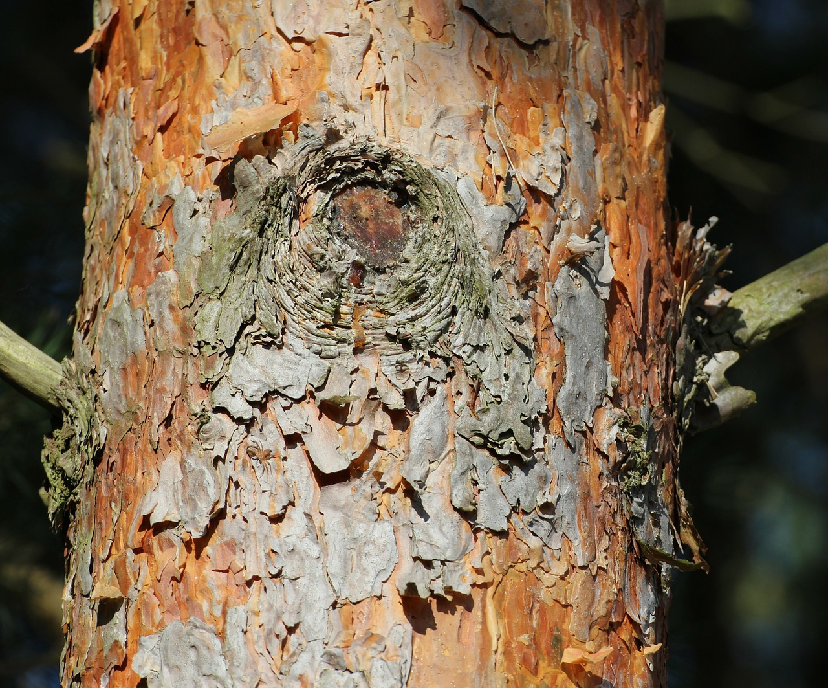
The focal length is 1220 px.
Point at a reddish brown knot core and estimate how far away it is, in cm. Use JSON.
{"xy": [372, 223], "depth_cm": 52.7}
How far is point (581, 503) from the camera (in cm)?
52.5
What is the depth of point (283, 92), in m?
0.55
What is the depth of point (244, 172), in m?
0.54
